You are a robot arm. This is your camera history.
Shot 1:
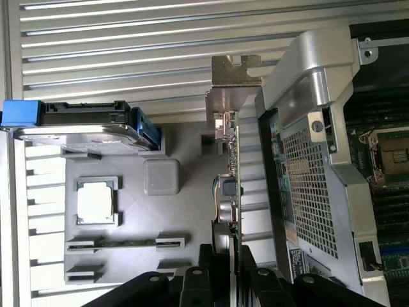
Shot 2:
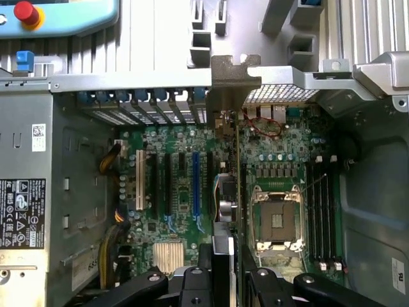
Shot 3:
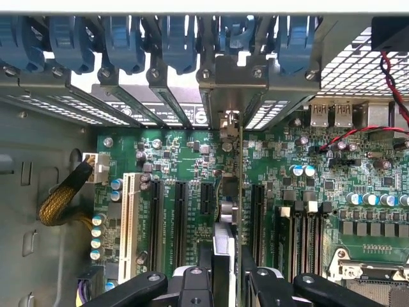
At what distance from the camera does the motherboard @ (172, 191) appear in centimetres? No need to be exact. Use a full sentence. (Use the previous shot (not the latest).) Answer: From where the picture was taken, the motherboard @ (172, 191) is about 37 centimetres away.
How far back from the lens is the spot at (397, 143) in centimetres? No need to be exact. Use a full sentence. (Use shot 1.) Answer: The z-distance from the camera to the spot at (397, 143) is 33 centimetres.
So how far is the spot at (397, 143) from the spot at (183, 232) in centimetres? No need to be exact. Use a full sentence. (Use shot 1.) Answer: Measured point to point, the spot at (397, 143) and the spot at (183, 232) are 31 centimetres apart.
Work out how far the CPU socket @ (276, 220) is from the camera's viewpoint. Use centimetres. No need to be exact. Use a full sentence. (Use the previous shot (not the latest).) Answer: From where the picture was taken, the CPU socket @ (276, 220) is about 36 centimetres away.
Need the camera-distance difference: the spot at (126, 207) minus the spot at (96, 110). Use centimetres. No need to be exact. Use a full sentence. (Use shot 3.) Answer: With the spot at (96, 110) set to zero depth, the spot at (126, 207) sits at 5 centimetres.
